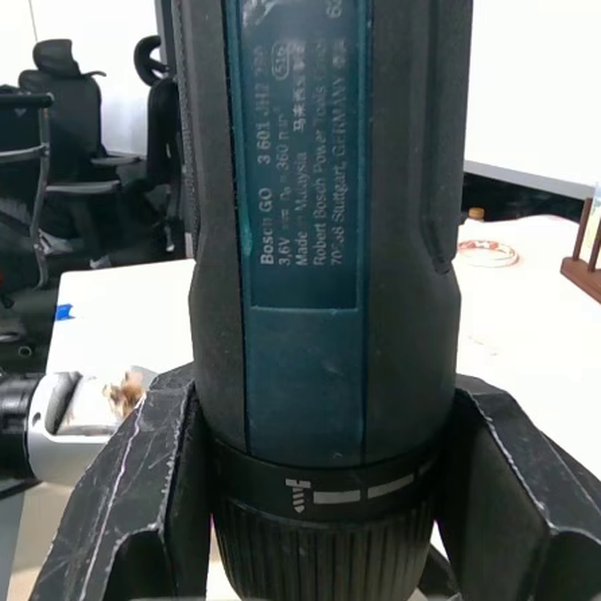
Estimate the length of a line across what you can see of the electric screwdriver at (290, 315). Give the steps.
Real size ≈ 3.5 cm
Edges: (192, 315), (458, 315)
Size in the image = 458 - 192 = 266 px
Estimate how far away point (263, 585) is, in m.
0.079
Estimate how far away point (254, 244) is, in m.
0.062
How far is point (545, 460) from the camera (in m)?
0.063
